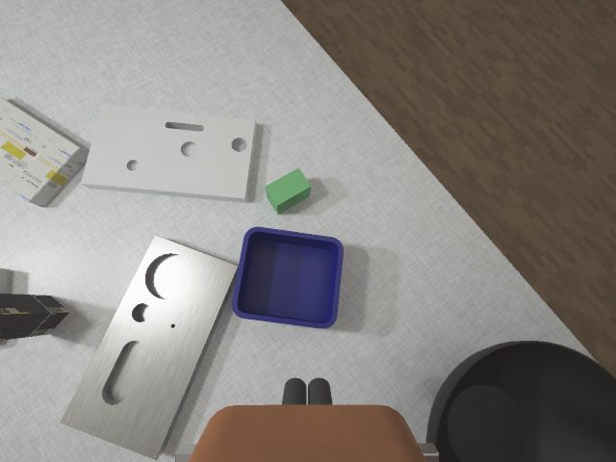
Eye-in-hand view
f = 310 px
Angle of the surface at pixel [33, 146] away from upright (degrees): 90
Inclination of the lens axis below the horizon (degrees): 76
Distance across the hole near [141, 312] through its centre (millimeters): 18
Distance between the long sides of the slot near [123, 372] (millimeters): 22
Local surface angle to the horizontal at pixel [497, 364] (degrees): 48
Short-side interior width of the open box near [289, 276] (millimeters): 78
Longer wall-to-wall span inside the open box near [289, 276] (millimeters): 89
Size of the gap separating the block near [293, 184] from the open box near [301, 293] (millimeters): 28
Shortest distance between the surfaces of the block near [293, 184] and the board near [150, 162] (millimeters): 22
